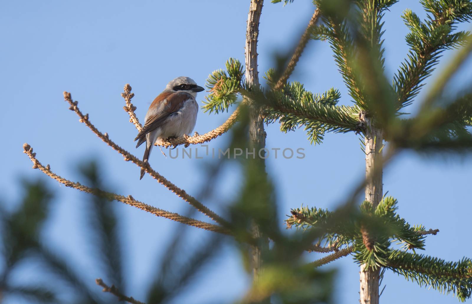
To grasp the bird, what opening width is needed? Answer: 65mm.
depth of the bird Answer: 816mm.
